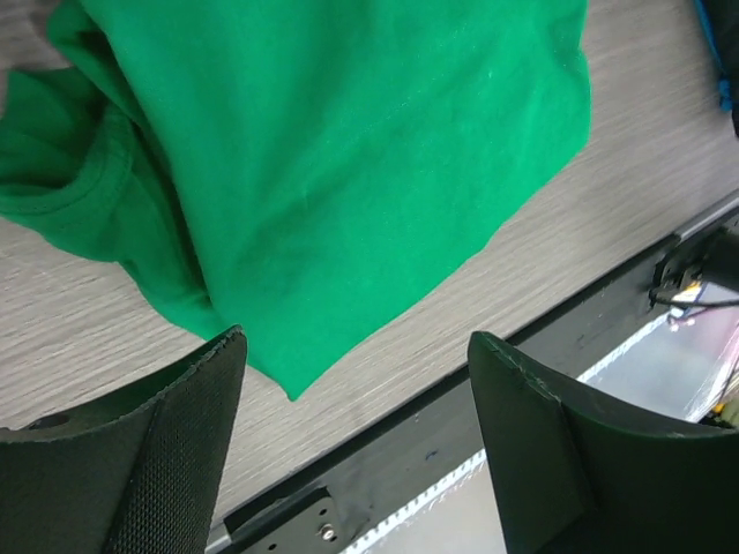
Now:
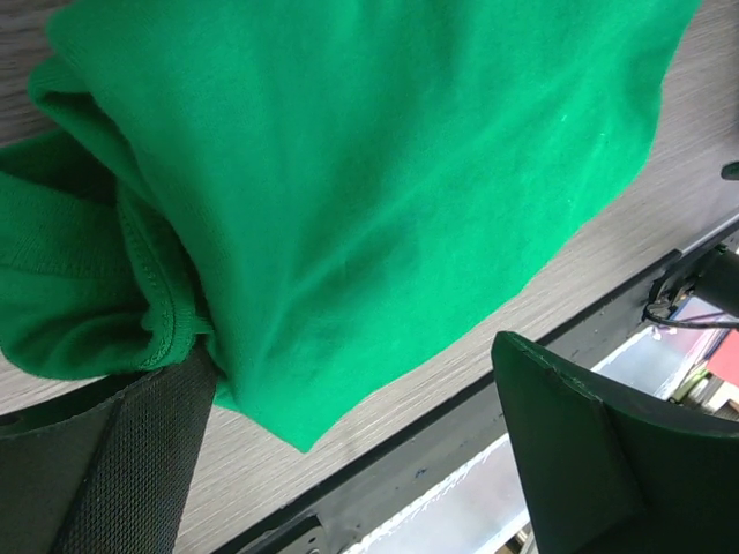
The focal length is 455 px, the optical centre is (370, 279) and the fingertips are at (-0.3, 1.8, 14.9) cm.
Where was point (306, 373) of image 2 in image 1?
[277, 289]
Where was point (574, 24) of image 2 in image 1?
out of view
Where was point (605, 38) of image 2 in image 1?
[512, 0]
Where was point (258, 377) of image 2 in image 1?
[227, 280]
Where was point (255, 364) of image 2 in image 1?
[224, 267]
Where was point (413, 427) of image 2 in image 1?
[415, 403]
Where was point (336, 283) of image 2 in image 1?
[299, 210]
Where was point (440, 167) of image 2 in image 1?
[381, 113]
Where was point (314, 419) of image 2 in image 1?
[297, 356]
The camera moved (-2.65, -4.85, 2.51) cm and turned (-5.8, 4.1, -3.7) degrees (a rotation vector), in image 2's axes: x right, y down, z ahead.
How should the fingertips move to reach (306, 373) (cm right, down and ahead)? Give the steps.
In image 1: (277, 289)
Lens distortion: small
With the camera's turn undone = (277, 289) rotated by (5.8, -4.1, 3.7) degrees = (243, 235)
Disparity in y = 235 - 373 = -138 px
Pixels from centre = 235 - 279 = -44 px
Depth = (focal length * move down - pixels from centre * move ahead) / disparity = (455 * (-4.85) - (-44) * 2.51) / (-138) = (-2206.75 - (-110.44)) / (-138) = -2096.31 / (-138) = 15.2 cm
Right of the camera = (x - centre x) * depth / focal length = (306 - 370) * 15.2 / 455 = -2.1 cm
Down from the camera = (y - centre y) * depth / focal length = (373 - 279) * 15.2 / 455 = 3.1 cm
Offset = (right, down, depth) - fingertips = (-2.1, 3.1, 15.2) - (-0.3, 1.8, 14.9) = (-1.8, 1.3, 0.3) cm
Between the fingers? maybe
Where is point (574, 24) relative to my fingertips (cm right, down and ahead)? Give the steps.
In image 1: out of view, so can't triangulate
Depth ~ 13.0 cm
Right of the camera = (x - centre x) * depth / focal length = (574 - 370) * 13.0 / 455 = 5.8 cm
Down from the camera = (y - centre y) * depth / focal length = (24 - 279) * 13.0 / 455 = -7.3 cm
Offset = (right, down, depth) - fingertips = (5.8, -7.3, 13.0) - (-0.3, 1.8, 14.9) = (6.1, -9.1, -1.9) cm
Between the fingers? no
